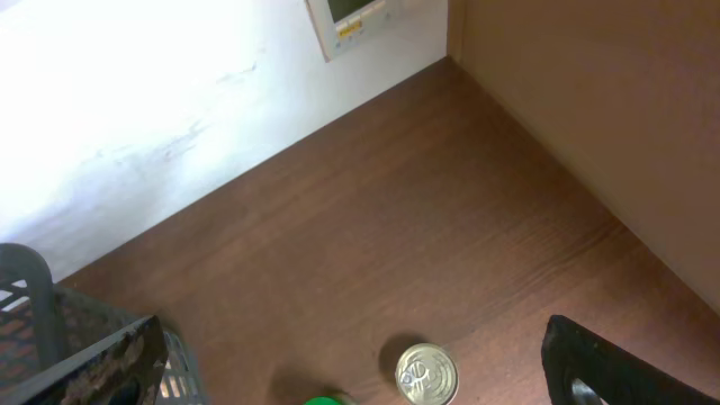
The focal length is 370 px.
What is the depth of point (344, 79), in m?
0.605
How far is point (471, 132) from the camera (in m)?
0.610
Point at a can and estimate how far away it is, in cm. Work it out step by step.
Location: (425, 371)
Edges: (395, 374), (457, 374)
Span in pixels = 457 - 395 = 62 px
Actual span: about 7.4 cm
Distance from the camera = focal length * actual span / span in pixels = 370 * 7.4 / 62 = 44.2 cm
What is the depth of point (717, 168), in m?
0.359
